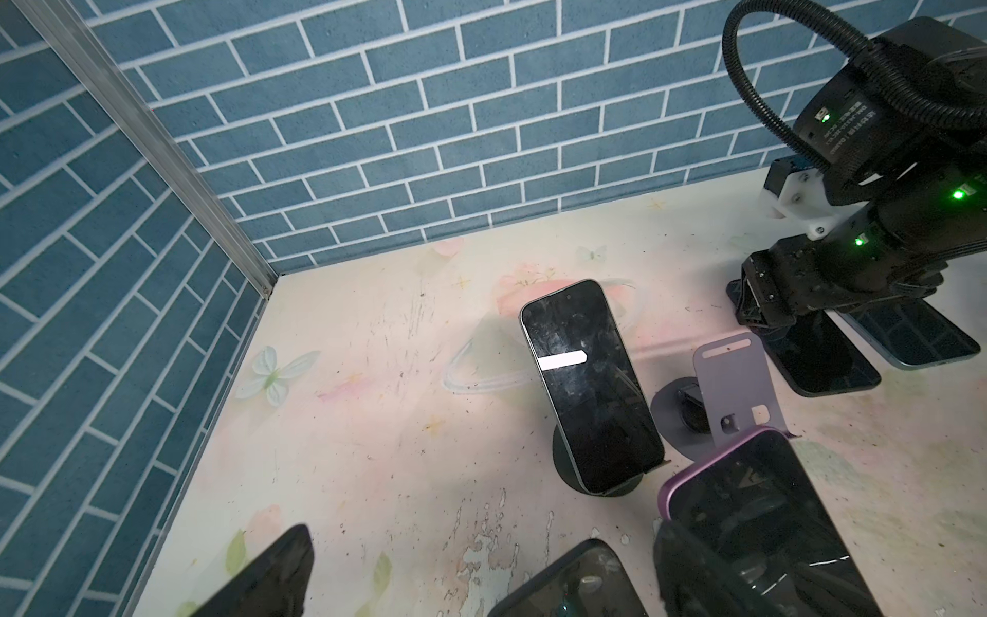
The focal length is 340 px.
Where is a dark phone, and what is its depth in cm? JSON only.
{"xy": [608, 431], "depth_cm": 26.8}
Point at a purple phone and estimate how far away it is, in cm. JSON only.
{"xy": [742, 497], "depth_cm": 16.5}
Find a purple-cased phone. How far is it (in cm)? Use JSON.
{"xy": [694, 470], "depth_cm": 16.6}
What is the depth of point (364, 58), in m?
0.450
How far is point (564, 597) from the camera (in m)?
0.160
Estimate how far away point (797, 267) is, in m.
0.300
